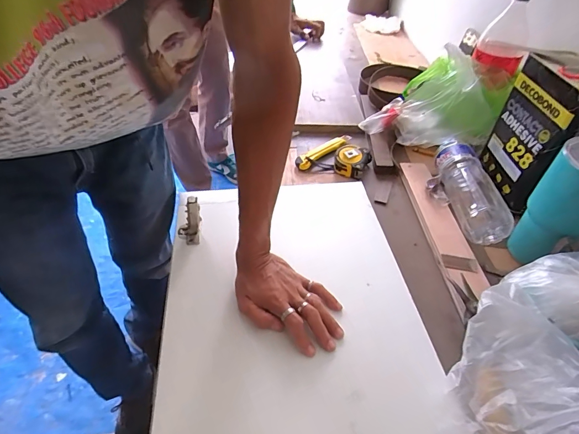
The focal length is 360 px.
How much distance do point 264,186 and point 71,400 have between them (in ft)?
3.207

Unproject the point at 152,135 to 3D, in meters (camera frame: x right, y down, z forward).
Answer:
(-0.217, -0.131, 0.574)

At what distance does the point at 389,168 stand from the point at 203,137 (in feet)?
3.413

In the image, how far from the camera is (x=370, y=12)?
1.469m

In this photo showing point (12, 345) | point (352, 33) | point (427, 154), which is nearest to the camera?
point (427, 154)

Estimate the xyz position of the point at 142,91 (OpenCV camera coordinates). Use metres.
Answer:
(-0.122, -0.104, 0.300)

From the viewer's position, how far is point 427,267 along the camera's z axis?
23.21 inches

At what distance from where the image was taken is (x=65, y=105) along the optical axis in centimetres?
26.5

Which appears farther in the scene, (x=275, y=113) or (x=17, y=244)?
(x=17, y=244)

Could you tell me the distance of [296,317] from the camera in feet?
1.473

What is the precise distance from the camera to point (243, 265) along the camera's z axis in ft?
1.646

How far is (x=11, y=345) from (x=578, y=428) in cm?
134.3

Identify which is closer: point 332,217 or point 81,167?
point 81,167

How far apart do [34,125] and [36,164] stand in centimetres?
24.7

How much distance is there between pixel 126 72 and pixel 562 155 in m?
0.548

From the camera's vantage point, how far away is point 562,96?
54.7cm

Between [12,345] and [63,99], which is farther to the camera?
[12,345]

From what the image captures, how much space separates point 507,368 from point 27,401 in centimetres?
115.5

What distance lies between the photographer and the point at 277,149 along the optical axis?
418mm

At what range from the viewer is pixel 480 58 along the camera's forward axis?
2.470 ft

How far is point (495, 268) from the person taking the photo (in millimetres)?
583

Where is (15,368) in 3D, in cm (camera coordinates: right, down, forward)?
(-78.9, 43.6, 104.3)

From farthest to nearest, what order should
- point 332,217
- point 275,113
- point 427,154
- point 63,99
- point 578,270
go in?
point 427,154 > point 332,217 > point 578,270 > point 275,113 > point 63,99
